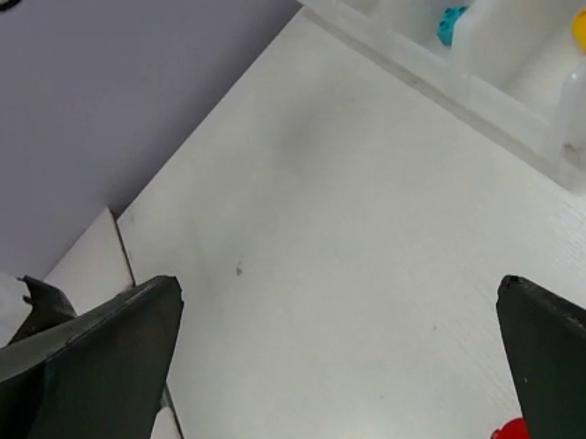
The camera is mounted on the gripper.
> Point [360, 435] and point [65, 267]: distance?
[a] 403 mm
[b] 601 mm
b
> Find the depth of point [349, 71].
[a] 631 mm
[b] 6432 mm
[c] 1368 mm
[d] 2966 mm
a
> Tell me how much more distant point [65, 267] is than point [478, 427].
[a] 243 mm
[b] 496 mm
b
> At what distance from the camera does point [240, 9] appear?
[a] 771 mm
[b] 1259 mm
a
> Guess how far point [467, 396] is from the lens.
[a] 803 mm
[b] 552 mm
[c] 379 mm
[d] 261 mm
c
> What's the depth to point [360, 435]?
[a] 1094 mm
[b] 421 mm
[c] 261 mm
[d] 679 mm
b
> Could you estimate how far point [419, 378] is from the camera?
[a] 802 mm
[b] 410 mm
b
